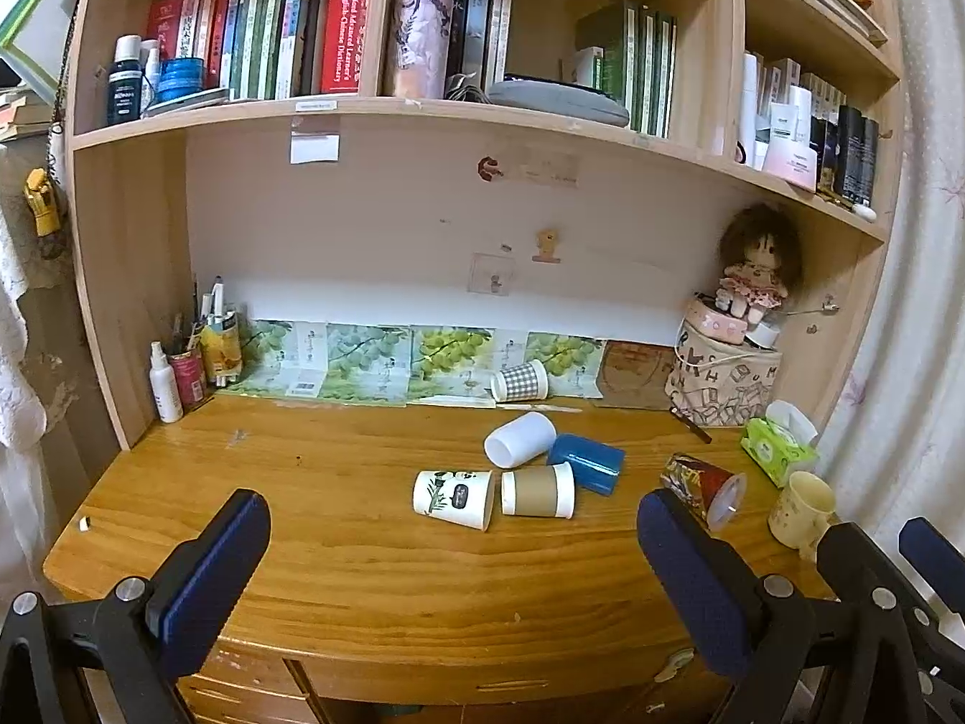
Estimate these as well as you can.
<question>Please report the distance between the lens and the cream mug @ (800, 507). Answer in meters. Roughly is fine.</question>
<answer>The depth is 0.42 m.</answer>
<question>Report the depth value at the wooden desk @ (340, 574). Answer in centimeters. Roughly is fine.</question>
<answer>Close to 42 cm.</answer>
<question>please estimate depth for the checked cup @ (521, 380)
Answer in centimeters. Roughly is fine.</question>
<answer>Roughly 73 cm from the viewpoint.</answer>
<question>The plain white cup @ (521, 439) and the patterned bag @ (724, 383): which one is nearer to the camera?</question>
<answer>The plain white cup is closest.</answer>
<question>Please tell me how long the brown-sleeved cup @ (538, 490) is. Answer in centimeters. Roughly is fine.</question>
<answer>Somewhere around 9 cm.</answer>
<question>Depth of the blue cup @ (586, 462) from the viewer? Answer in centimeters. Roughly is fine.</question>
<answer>Roughly 55 cm from the viewpoint.</answer>
